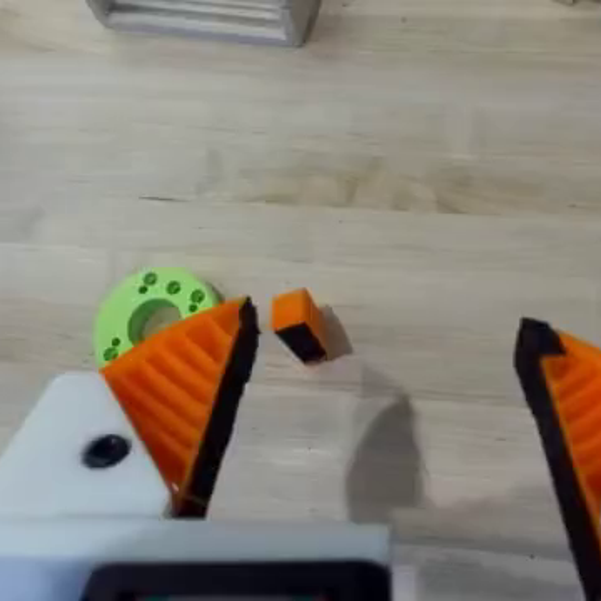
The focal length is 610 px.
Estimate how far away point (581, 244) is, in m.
0.429
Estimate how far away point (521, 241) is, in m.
0.434
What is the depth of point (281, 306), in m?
0.352
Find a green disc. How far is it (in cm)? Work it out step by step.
Pixel: (162, 294)
Edges: (94, 333), (196, 278)
Span in pixels = √((196 − 94)² + (333 − 278)²) = 116 px
Actual span ≈ 7.8 cm
Depth = focal length × actual span ÷ span in pixels = 610 × 7.8 ÷ 116 = 41.0 cm
